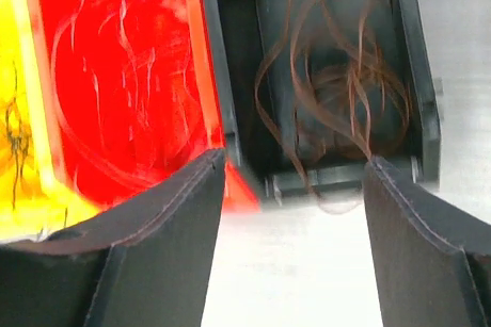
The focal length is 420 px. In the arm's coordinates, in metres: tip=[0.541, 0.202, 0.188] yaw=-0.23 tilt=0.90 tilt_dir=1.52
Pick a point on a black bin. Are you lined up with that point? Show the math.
Black bin: pixel (416, 79)
Where the gripper would land if lowered straight down: (343, 136)
Gap right in the picture ≈ 0.046 m
Gap up in the picture ≈ 0.034 m
Picture right, in the arm's axes = (cos(yaw), sin(yaw)) = (cos(-0.23), sin(-0.23)) = (0.974, -0.228)
Picture up, in the arm's axes = (-sin(yaw), cos(yaw)) = (0.228, 0.974)
Move = gap right × picture right + gap up × picture up = 0.046 × (0.974, -0.228) + 0.034 × (0.228, 0.974) = (0.053, 0.023) m
Goal = tip + move = (0.541, 0.202) + (0.053, 0.023) = (0.594, 0.225) m
Distance to move = √(0.053² + 0.023²) = 0.058 m
Lined up (within 0.02 m)? 0.058 ≥ 0.02, so no
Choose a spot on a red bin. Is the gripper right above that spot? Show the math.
Red bin: pixel (119, 47)
Where the gripper would land if lowered straight down: (343, 136)
Gap right in the picture ≈ -0.157 m
Gap up in the picture ≈ 0.062 m
Picture right, in the arm's axes = (cos(yaw), sin(yaw)) = (cos(-0.23), sin(-0.23)) = (0.974, -0.228)
Picture up, in the arm's axes = (-sin(yaw), cos(yaw)) = (0.228, 0.974)
Move = gap right × picture right + gap up × picture up = -0.157 × (0.974, -0.228) + 0.062 × (0.228, 0.974) = (-0.139, 0.096) m
Goal = tip + move = (0.541, 0.202) + (-0.139, 0.096) = (0.402, 0.298) m
Distance to move = √((-0.139)² + 0.096²) = 0.169 m
Lined up (within 0.02 m)? 0.169 ≥ 0.02, so no
